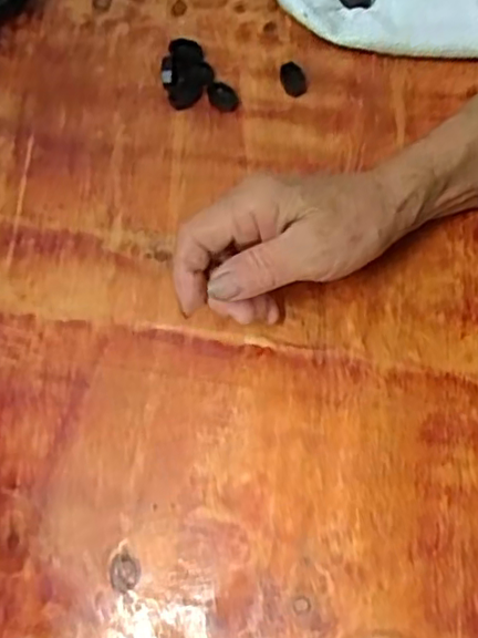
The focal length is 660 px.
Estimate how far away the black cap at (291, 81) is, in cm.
42.2
